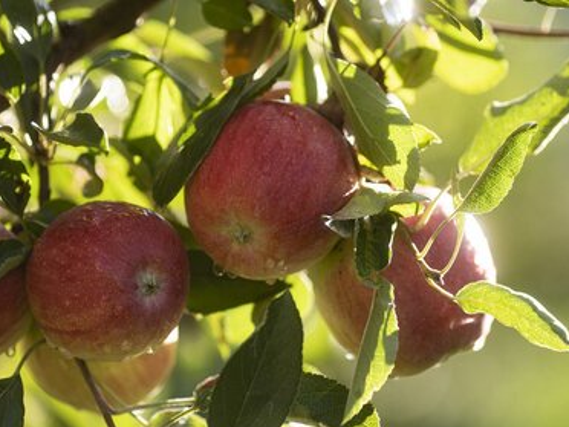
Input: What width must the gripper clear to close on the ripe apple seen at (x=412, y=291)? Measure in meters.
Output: I'd estimate 0.075 meters.
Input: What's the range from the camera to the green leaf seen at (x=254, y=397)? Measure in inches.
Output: 32.2 inches, roughly.
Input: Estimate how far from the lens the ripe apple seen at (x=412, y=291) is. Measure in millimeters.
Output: It's about 847 millimeters away.
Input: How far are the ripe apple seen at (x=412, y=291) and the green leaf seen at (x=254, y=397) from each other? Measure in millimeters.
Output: Roughly 83 millimeters.
